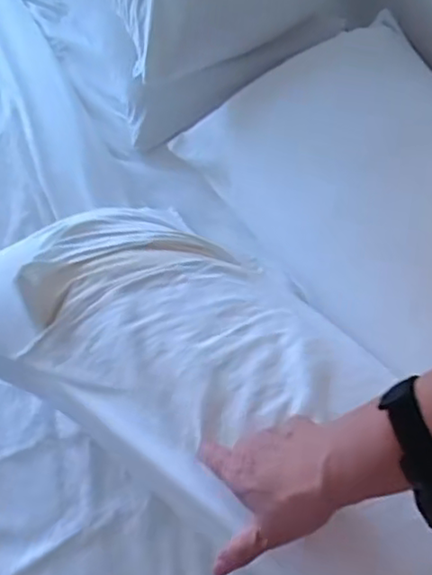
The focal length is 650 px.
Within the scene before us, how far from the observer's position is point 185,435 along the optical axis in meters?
0.59

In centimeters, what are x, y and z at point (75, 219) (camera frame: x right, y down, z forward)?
(-19.5, -9.6, 92.2)

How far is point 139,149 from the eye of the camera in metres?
1.25

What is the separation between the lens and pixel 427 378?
0.40 metres

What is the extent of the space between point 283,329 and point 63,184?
2.051ft

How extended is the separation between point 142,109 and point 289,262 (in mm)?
406

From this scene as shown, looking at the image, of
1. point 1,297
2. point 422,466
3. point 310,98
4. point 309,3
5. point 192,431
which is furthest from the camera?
point 309,3

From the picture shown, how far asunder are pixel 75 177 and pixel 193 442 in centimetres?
75.6

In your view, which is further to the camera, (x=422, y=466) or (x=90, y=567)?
(x=90, y=567)

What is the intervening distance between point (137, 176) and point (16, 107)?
0.31m

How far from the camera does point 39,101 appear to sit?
136.0cm

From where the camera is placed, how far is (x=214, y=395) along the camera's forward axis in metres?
0.61

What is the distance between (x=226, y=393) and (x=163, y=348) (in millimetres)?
91

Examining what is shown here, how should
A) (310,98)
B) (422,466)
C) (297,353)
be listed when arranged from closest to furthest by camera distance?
1. (422,466)
2. (297,353)
3. (310,98)

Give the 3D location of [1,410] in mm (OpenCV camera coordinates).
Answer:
(-299, 172, 940)

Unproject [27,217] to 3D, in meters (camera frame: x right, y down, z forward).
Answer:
(-0.319, -0.120, 1.134)

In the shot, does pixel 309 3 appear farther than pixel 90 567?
Yes

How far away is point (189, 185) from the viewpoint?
1.21 metres

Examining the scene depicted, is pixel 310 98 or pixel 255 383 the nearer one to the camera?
pixel 255 383

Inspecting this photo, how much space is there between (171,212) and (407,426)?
0.83 meters

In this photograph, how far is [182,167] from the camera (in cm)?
124.2

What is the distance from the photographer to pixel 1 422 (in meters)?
0.93

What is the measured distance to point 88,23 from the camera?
4.750 feet
